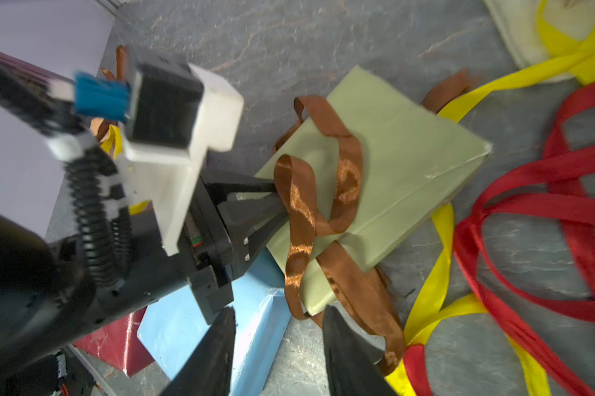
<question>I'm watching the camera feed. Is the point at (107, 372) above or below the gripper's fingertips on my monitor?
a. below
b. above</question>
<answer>a</answer>
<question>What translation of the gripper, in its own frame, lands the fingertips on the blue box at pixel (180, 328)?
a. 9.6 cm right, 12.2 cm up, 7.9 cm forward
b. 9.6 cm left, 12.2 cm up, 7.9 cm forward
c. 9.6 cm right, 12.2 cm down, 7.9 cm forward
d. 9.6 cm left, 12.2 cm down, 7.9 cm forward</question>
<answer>d</answer>
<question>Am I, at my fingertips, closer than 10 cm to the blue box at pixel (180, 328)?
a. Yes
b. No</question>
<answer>b</answer>
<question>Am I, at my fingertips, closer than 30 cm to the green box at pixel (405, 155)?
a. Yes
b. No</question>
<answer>a</answer>
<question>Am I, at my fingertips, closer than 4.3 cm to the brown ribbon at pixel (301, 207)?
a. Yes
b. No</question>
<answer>b</answer>
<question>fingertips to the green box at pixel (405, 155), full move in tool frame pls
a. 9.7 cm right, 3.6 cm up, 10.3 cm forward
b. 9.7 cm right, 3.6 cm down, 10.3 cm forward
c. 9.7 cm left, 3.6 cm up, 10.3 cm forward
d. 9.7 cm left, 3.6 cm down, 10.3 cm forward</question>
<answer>a</answer>
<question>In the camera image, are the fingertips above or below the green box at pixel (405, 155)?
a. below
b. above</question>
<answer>a</answer>
